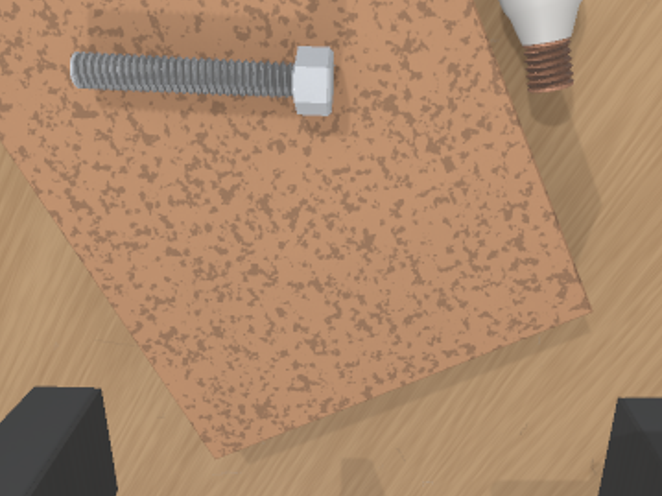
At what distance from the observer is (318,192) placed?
19.4 centimetres

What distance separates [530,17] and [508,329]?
95mm

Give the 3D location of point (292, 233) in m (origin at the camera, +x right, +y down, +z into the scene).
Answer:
(-0.012, -0.005, 0.199)

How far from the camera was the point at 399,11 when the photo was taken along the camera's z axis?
174 millimetres

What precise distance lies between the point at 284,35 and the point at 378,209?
0.185ft

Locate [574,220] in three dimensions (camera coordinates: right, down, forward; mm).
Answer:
(84, -10, 219)

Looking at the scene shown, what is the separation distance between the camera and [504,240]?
0.20m

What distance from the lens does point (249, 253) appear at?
20.2cm

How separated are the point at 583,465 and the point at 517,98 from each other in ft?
0.49

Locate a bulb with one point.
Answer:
(544, 6)

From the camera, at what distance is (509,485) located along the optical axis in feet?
0.86

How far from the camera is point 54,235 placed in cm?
23.3

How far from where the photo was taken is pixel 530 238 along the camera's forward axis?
0.639 ft

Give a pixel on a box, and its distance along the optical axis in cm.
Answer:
(257,194), 19.5 cm

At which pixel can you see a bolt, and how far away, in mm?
[214, 76], 171 mm

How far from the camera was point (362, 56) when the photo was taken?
17.9 centimetres
